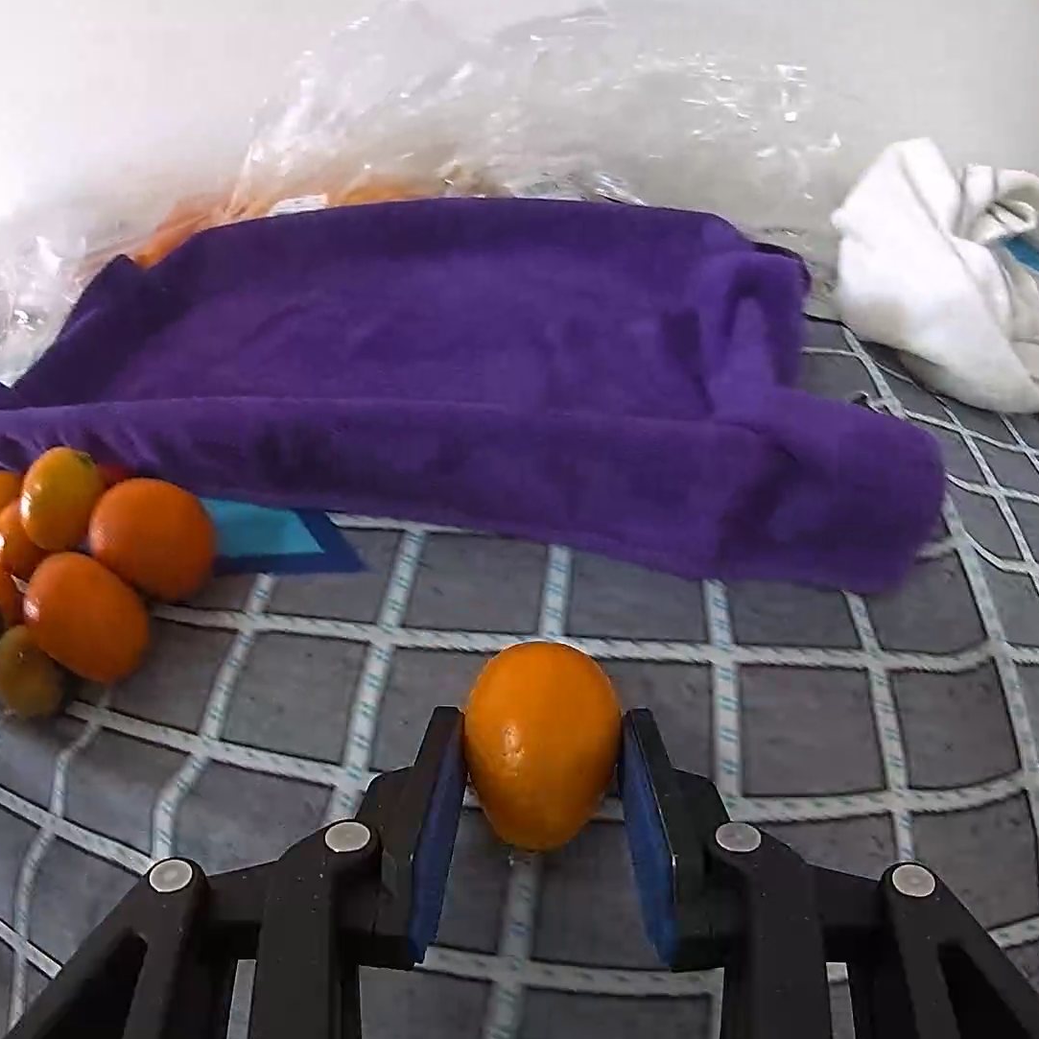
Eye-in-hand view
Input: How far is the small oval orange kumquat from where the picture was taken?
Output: 0.099 m
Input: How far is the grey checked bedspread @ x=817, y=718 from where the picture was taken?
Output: 0.128 m
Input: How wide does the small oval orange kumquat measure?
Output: 0.028 m
